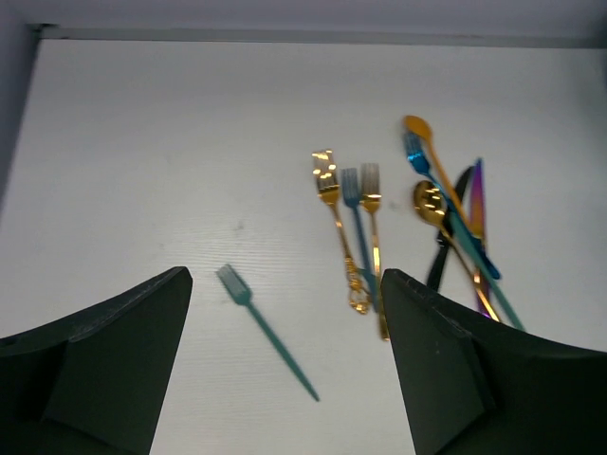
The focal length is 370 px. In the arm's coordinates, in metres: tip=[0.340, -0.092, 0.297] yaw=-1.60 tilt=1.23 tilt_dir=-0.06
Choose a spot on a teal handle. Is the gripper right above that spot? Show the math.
Teal handle: at (456, 223)
Going straight down, the gripper lands at: (279, 335)
Error right in the picture ≈ 0.213 m
Error up in the picture ≈ 0.131 m
Picture right, in the arm's axes = (cos(yaw), sin(yaw)) = (cos(-1.60), sin(-1.60)) = (-0.029, -1.000)
Picture up, in the arm's axes = (-sin(yaw), cos(yaw)) = (1.000, -0.029)
Move = error right * picture right + error up * picture up = 0.213 * (-0.029, -1.000) + 0.131 * (1.000, -0.029) = (0.125, -0.217) m
New position = tip + move = (0.340, -0.092) + (0.125, -0.217) = (0.465, -0.309) m
Distance to move = sqrt(0.125^2 + (-0.217)^2) = 0.250 m
Lined up (within 0.02 m)? 0.250 >= 0.02, so no
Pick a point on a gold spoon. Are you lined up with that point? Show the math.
Gold spoon: at (429, 201)
Going straight down, the gripper lands at: (279, 335)
Error right in the picture ≈ 0.179 m
Error up in the picture ≈ 0.157 m
Picture right, in the arm's axes = (cos(yaw), sin(yaw)) = (cos(-1.60), sin(-1.60)) = (-0.029, -1.000)
Picture up, in the arm's axes = (-sin(yaw), cos(yaw)) = (1.000, -0.029)
Move = error right * picture right + error up * picture up = 0.179 * (-0.029, -1.000) + 0.157 * (1.000, -0.029) = (0.152, -0.184) m
New position = tip + move = (0.340, -0.092) + (0.152, -0.184) = (0.492, -0.276) m
Distance to move = sqrt(0.152^2 + (-0.184)^2) = 0.239 m
Lined up (within 0.02 m)? 0.239 >= 0.02, so no
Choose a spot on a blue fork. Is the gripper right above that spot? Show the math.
Blue fork: at (351, 190)
Going straight down, the gripper lands at: (279, 335)
Error right in the picture ≈ 0.088 m
Error up in the picture ≈ 0.178 m
Picture right, in the arm's axes = (cos(yaw), sin(yaw)) = (cos(-1.60), sin(-1.60)) = (-0.029, -1.000)
Picture up, in the arm's axes = (-sin(yaw), cos(yaw)) = (1.000, -0.029)
Move = error right * picture right + error up * picture up = 0.088 * (-0.029, -1.000) + 0.178 * (1.000, -0.029) = (0.175, -0.093) m
New position = tip + move = (0.340, -0.092) + (0.175, -0.093) = (0.515, -0.185) m
Distance to move = sqrt(0.175^2 + (-0.093)^2) = 0.198 m
Lined up (within 0.02 m)? 0.198 >= 0.02, so no
